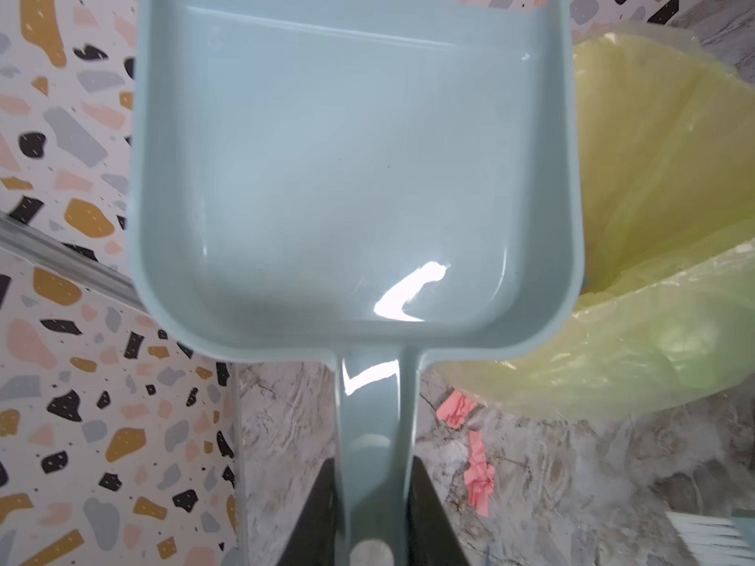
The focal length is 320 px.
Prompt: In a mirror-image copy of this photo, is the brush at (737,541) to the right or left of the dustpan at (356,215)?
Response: left

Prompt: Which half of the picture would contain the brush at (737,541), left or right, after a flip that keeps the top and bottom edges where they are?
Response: left

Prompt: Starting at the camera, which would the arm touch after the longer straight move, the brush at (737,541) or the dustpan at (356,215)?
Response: the brush

